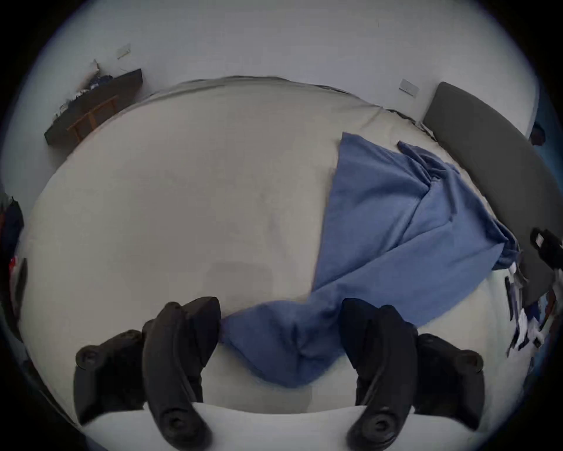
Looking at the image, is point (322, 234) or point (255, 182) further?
point (255, 182)

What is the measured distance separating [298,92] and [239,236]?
0.678 metres

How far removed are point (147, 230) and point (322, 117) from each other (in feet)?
1.385

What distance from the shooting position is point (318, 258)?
13.6 cm

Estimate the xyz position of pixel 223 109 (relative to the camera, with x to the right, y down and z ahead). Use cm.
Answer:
(-13.7, -27.4, 31.7)

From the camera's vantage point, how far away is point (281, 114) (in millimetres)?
322

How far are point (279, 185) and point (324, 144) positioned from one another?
0.476 ft

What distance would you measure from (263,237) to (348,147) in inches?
8.72

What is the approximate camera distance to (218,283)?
0.112 m

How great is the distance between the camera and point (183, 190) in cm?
15.9

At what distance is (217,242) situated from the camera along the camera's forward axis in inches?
5.14

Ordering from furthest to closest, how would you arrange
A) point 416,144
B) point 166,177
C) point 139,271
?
point 416,144 → point 166,177 → point 139,271

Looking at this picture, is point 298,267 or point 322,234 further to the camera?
point 322,234

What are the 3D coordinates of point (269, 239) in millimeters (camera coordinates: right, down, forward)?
(-10, 11, 139)

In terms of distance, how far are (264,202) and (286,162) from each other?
0.078 meters

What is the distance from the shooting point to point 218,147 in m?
0.214

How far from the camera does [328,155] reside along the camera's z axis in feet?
0.770

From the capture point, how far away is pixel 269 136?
9.74 inches

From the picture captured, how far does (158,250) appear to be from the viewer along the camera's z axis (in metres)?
0.118

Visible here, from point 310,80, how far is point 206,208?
3.830 ft

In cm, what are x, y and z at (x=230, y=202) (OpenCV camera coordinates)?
(-5.0, -2.3, 15.7)

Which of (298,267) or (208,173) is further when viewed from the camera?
(208,173)

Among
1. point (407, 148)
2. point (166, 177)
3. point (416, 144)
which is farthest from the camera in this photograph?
point (416, 144)
